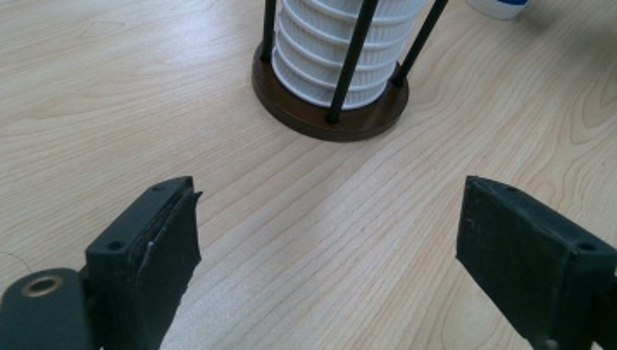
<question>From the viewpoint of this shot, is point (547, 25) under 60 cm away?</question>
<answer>yes</answer>
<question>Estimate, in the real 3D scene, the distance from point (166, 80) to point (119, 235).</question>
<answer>~189 mm</answer>
